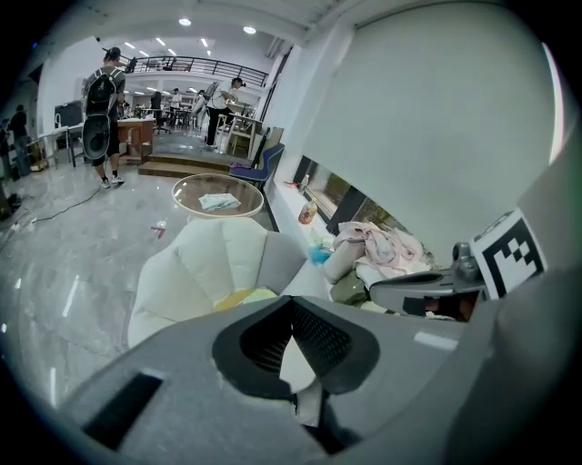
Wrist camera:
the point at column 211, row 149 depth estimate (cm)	232
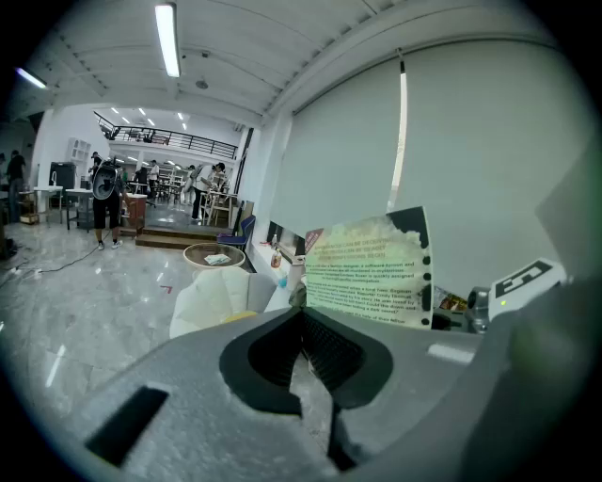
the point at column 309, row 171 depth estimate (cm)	142
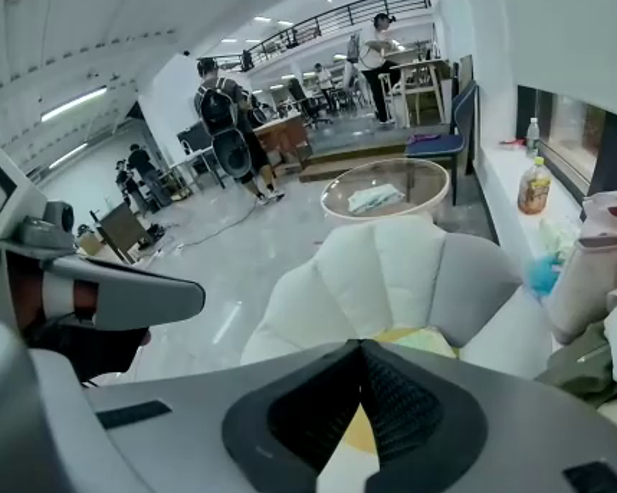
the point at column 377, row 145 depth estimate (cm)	223
